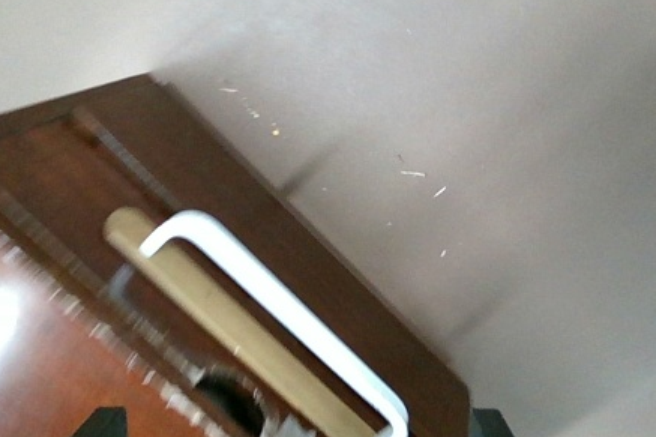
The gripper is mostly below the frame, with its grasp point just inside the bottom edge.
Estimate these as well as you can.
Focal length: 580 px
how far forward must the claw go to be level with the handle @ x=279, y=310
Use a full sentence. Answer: Projected onto the approach axis, the distance from the fingertips to the handle @ x=279, y=310 comes to 4.6 inches.
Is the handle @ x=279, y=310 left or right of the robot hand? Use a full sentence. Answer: The handle @ x=279, y=310 lies to the gripper's left.
